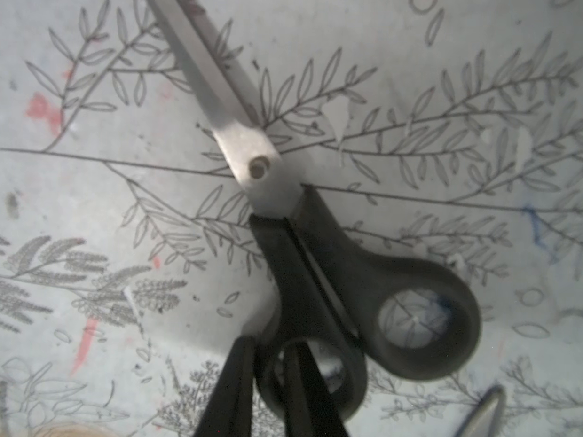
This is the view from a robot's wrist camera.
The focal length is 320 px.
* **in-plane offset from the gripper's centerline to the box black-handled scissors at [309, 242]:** Right by 1.0 cm, up by 3.8 cm
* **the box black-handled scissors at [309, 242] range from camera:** 8.0 cm
